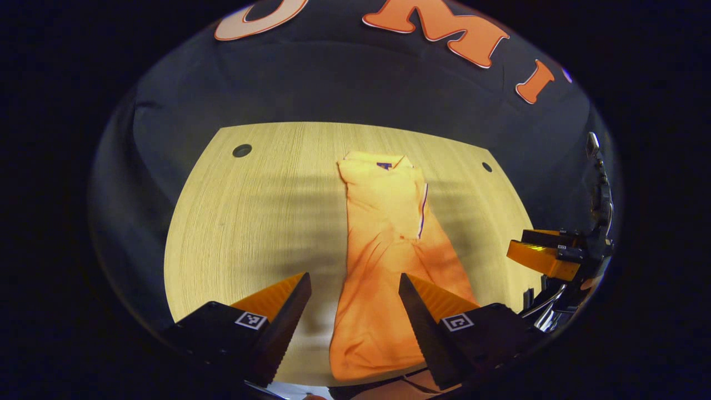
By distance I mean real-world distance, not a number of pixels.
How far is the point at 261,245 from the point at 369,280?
0.684ft

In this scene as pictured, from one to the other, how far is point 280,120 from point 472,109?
2.114ft

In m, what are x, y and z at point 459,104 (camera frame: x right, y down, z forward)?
(0.343, -0.380, 0.427)

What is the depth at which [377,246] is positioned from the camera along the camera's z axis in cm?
31.9

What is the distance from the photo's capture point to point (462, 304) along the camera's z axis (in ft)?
0.271

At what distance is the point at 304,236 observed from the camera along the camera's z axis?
1.037 feet

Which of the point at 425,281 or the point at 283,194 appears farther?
the point at 283,194

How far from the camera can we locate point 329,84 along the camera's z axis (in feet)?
1.180

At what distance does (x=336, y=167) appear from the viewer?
0.419 metres

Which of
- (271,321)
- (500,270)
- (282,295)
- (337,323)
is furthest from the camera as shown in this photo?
(500,270)

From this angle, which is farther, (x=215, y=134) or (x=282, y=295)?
(x=215, y=134)

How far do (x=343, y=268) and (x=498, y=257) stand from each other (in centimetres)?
41.7

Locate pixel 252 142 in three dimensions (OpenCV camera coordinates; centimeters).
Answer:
(-31.3, -21.5, 44.0)

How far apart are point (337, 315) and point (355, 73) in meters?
0.596

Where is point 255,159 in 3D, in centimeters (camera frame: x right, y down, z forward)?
(-26.9, -14.0, 40.6)

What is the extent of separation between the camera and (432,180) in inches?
18.24

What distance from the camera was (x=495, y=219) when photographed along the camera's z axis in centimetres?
42.4

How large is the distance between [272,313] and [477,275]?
1.398ft

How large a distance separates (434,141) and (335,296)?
65.2 centimetres

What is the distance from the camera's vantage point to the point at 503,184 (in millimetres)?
548

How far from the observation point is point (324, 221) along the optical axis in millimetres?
340

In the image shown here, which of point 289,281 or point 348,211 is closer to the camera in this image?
point 289,281

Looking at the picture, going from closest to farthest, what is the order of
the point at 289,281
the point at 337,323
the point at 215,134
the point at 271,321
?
1. the point at 271,321
2. the point at 289,281
3. the point at 337,323
4. the point at 215,134
